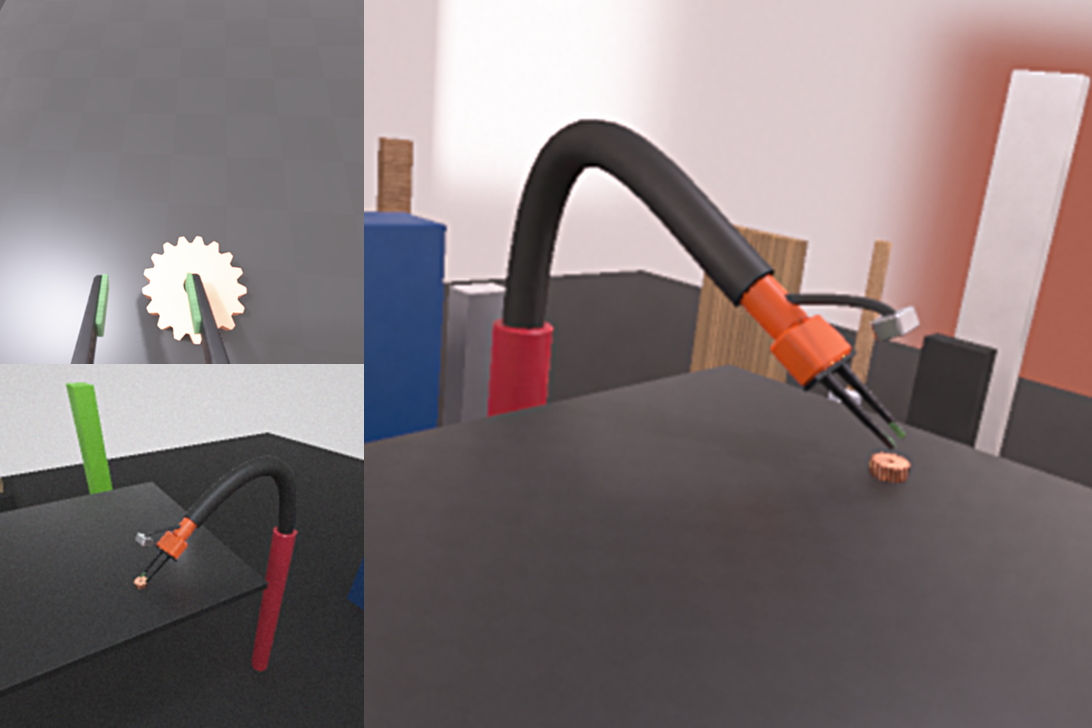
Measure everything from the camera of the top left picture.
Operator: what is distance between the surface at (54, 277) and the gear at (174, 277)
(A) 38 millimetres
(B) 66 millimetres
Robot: (B)
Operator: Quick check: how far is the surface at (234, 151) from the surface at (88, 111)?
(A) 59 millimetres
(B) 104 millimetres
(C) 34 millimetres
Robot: (B)
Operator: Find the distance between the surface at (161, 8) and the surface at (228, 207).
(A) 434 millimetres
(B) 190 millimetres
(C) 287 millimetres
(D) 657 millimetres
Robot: (B)
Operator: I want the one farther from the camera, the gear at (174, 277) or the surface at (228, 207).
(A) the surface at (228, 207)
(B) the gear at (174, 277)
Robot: (A)
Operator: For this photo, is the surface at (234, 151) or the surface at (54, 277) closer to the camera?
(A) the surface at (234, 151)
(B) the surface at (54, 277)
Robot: (B)
